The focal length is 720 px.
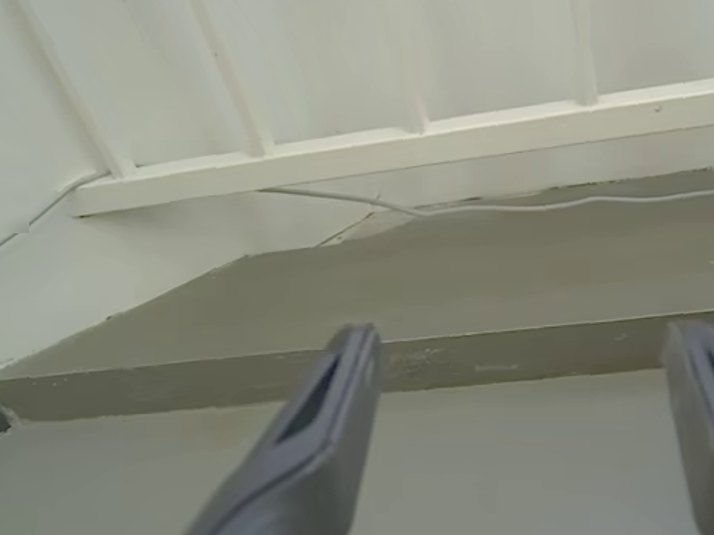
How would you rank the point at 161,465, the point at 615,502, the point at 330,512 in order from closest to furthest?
the point at 330,512, the point at 615,502, the point at 161,465

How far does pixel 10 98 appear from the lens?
90.4 centimetres

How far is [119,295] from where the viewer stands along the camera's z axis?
104.5 cm

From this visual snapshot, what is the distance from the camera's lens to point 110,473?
87.9cm

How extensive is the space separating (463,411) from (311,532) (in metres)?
0.707

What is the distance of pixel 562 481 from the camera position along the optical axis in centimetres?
64.2

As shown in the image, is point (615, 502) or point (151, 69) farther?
point (151, 69)

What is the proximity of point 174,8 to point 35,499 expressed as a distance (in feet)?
1.999

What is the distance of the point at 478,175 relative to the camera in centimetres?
103.0

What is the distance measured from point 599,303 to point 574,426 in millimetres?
136

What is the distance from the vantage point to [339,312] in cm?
88.6

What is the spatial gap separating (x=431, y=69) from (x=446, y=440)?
53.3cm

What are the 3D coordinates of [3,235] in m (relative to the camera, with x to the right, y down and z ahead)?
(-0.417, -0.037, 0.950)

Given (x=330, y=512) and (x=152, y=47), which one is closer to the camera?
(x=330, y=512)

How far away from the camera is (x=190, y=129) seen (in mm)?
1008

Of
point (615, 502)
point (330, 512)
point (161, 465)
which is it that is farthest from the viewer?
point (161, 465)

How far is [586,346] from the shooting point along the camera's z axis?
733mm

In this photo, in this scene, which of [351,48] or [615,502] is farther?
[351,48]

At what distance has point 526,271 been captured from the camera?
83.8 centimetres

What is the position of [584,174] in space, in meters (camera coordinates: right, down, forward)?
(0.325, -0.134, 0.988)

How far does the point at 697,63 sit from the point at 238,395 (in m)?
0.733

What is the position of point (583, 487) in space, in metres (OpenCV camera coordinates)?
(0.208, 0.205, 0.631)

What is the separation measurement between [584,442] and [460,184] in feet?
1.575
